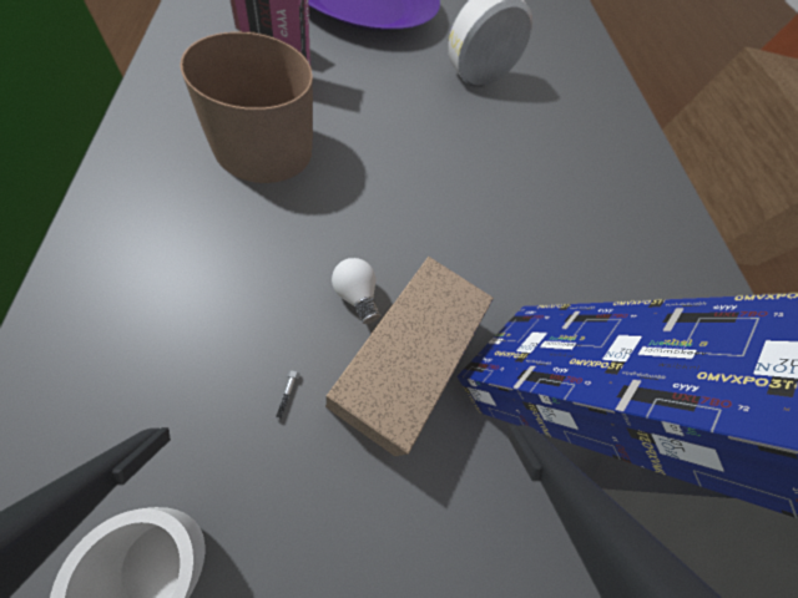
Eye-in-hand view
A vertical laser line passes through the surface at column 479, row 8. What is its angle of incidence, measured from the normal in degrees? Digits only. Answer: 44
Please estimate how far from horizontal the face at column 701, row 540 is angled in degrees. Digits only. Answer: 90
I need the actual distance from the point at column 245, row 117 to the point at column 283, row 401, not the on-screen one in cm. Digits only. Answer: 18.5
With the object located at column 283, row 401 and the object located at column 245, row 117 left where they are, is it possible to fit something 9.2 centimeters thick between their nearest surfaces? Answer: yep
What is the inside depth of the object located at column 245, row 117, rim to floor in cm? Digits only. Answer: 6.4
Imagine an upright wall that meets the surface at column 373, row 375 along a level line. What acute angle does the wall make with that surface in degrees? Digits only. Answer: 90
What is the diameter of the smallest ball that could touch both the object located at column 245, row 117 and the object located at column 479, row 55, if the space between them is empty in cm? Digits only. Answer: 18.0
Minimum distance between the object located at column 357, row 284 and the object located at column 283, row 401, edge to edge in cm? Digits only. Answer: 5.1
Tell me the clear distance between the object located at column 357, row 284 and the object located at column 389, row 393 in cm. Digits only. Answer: 0.5
